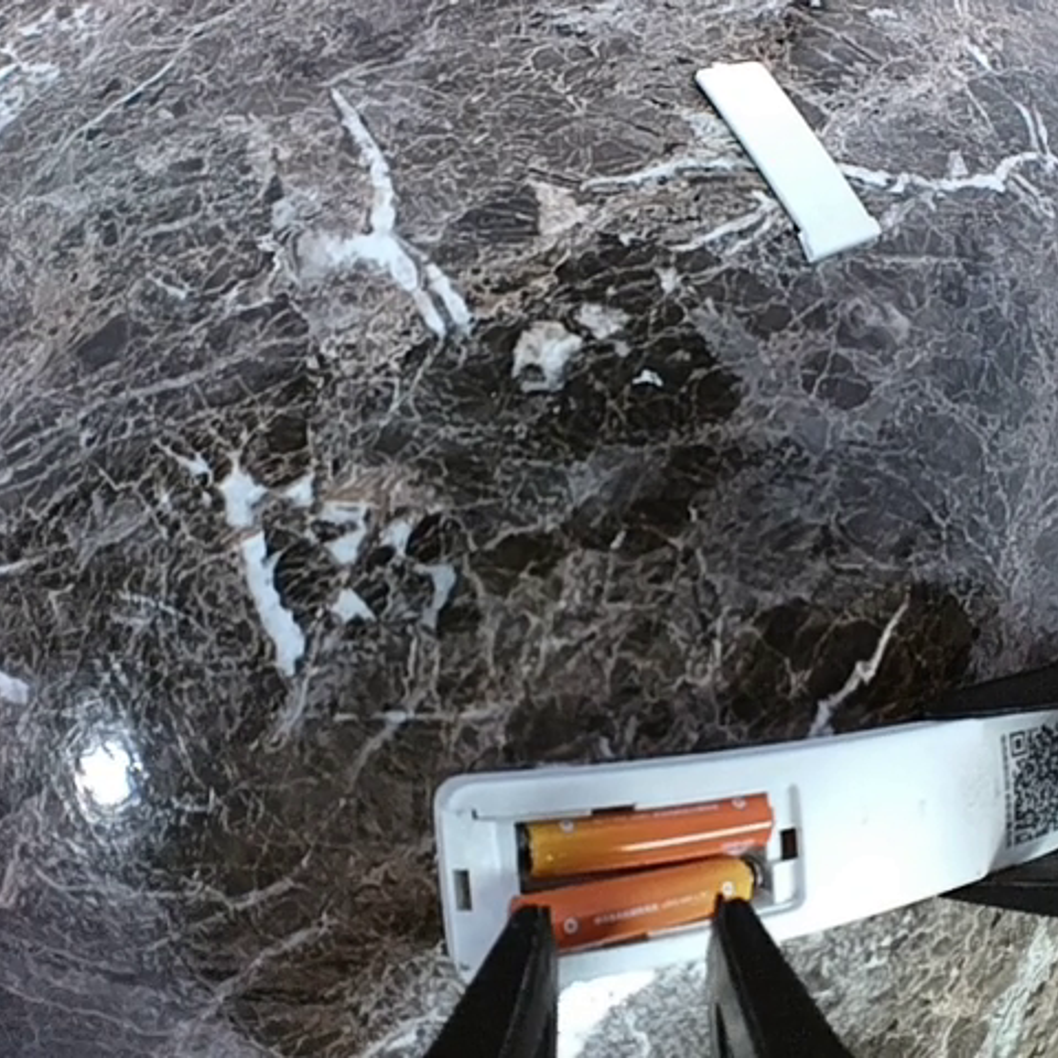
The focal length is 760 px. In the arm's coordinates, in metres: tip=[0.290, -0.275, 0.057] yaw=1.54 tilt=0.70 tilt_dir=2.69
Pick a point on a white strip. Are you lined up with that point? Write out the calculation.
White strip: pixel (834, 221)
Where the gripper would land if lowered vertically: (594, 899)
Offset right in the picture ≈ 0.070 m
Offset up in the picture ≈ 0.148 m
Picture right, in the arm's axes = (cos(yaw), sin(yaw)) = (cos(1.54), sin(1.54)) = (0.031, 1.000)
Picture up, in the arm's axes = (-sin(yaw), cos(yaw)) = (-1.000, 0.031)
Move = offset right * picture right + offset up * picture up = 0.070 * (0.031, 1.000) + 0.148 * (-1.000, 0.031) = (-0.146, 0.075) m
Target = tip + move = (0.290, -0.275) + (-0.146, 0.075) = (0.144, -0.200) m
Distance to move = sqrt((-0.146)^2 + 0.075^2) = 0.164 m
Lined up (within 0.02 m)? 0.164 >= 0.02, so no
